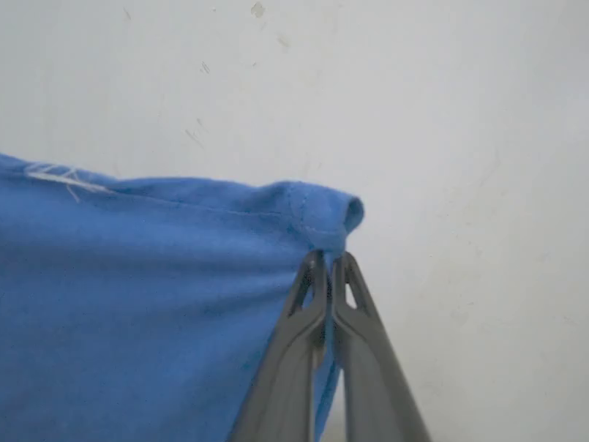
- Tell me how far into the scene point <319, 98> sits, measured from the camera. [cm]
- 44.6 cm
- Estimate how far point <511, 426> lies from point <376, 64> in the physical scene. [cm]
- 57.4 cm
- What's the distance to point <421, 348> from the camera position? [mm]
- 530 mm
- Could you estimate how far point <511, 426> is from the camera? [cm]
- 52.7 cm
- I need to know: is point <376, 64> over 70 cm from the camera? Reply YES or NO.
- NO
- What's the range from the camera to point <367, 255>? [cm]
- 49.9 cm
